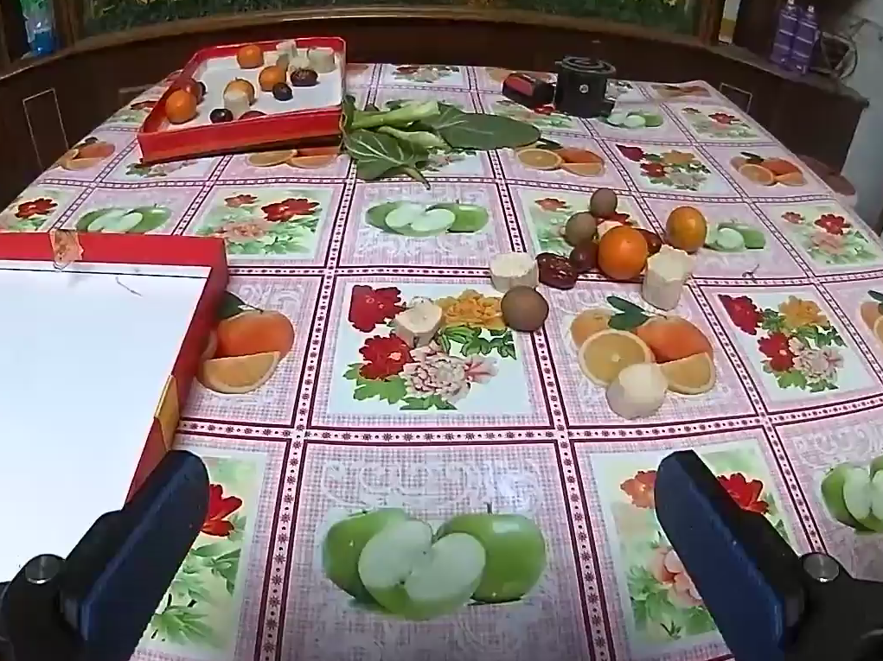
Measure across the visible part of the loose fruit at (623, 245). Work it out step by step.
True size ~ 3.6 cm
Edge pixels: (623, 225), (623, 282)
Size in the image = 282 - 225 = 57 px
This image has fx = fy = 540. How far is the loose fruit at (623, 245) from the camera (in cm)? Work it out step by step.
Depth = focal length * true size / size in the image = 540 * 3.6 / 57 = 34.1 cm
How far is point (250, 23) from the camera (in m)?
1.12
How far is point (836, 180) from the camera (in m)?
1.13
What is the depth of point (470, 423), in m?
0.24
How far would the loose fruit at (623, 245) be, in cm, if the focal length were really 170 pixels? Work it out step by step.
Depth = focal length * true size / size in the image = 170 * 3.6 / 57 = 10.7 cm
